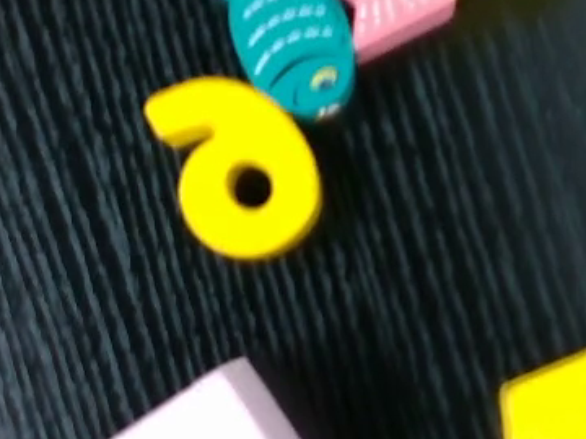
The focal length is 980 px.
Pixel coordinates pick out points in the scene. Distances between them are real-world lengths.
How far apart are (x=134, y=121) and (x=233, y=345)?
50 mm

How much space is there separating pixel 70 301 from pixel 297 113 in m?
0.06

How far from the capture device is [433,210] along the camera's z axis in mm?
197

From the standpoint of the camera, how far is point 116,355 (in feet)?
0.65

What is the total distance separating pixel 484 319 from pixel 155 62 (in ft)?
0.28

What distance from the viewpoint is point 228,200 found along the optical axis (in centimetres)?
19.1

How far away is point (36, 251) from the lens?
20.3cm

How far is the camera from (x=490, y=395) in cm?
19.0

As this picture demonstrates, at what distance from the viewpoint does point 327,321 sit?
19.6 cm

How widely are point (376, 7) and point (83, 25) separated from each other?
6.1 centimetres

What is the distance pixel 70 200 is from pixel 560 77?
0.10m

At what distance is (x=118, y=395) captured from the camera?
19.8 centimetres

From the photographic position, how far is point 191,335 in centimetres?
19.9

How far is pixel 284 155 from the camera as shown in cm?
19.2

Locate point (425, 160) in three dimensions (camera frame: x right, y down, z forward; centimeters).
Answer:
(2.7, -1.2, 19.9)

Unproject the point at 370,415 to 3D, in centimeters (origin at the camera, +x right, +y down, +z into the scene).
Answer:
(1.5, 3.9, 19.3)

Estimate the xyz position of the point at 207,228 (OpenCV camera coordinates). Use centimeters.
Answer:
(-1.6, 0.2, 19.0)
